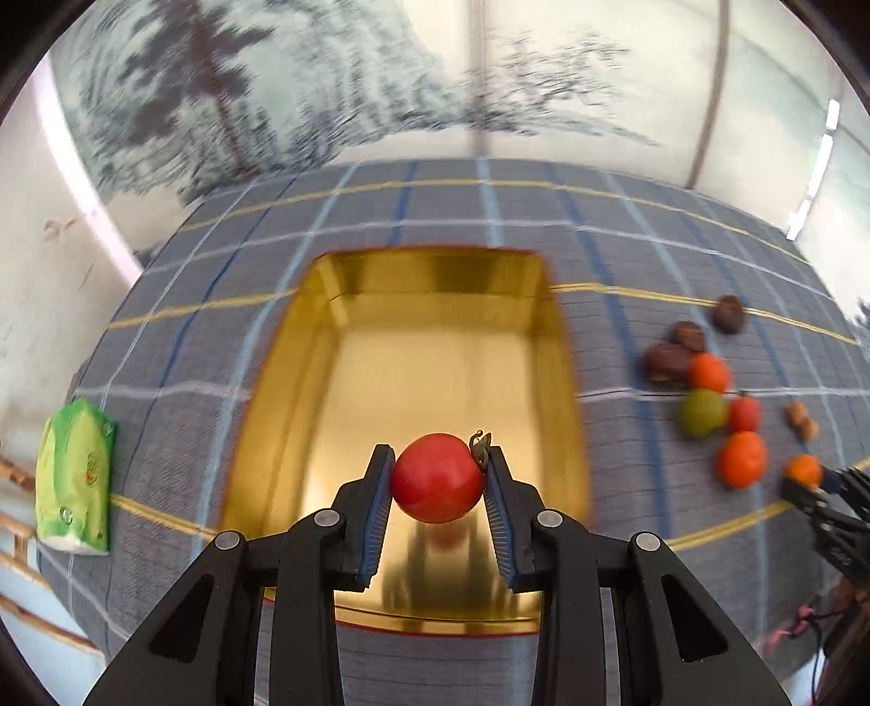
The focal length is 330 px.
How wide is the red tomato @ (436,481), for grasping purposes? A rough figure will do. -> ~29 mm
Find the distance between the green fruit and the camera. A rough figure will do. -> ~167 mm
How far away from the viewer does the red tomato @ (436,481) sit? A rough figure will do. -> ~100 mm
